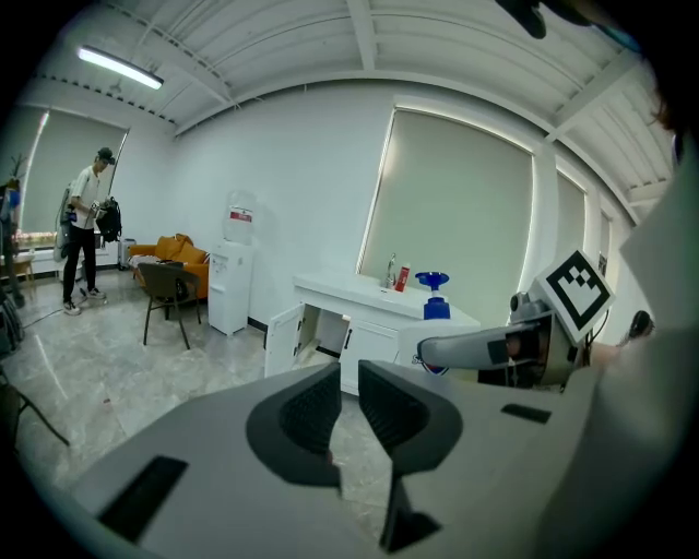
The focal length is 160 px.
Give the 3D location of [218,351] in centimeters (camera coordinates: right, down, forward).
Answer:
(-108.4, 58.4, 110.0)

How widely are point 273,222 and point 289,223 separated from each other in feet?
0.586

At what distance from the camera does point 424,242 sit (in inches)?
52.42

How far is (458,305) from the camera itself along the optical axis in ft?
4.349

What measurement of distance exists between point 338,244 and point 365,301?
2.250 ft

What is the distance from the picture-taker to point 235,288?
4.337 ft

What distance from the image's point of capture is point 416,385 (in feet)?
0.231

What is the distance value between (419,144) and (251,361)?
7.954 feet

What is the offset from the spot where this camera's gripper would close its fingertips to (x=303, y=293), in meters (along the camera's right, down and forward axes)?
(-0.263, 0.014, 0.775)

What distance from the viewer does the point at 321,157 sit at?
1284mm

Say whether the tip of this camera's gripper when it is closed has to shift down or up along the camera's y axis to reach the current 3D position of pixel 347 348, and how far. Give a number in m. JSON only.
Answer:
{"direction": "down", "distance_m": 0.325}

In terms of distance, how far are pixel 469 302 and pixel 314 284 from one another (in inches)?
53.93

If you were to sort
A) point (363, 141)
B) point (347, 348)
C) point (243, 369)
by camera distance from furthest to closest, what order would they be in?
point (363, 141) → point (243, 369) → point (347, 348)

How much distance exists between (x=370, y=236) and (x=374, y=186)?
42.7 centimetres

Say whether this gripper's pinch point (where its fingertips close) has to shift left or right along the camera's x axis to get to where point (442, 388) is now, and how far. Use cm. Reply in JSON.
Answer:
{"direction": "right", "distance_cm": 3.7}

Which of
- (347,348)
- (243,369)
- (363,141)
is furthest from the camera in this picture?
(363,141)

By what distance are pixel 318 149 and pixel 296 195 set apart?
50.4 cm

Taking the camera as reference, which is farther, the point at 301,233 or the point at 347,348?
the point at 301,233

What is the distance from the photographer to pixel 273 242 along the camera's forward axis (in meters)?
1.428

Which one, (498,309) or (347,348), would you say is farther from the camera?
(498,309)

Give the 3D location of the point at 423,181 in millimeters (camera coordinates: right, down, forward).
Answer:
(659, -890, 1276)

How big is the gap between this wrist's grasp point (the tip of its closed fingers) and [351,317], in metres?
0.757

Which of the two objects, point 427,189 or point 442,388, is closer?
point 442,388

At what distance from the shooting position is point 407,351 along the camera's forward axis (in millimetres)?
164

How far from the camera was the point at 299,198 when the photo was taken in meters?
1.350

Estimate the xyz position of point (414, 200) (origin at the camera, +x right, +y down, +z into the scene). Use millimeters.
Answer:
(569, -709, 1310)

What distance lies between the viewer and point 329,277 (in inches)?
40.76
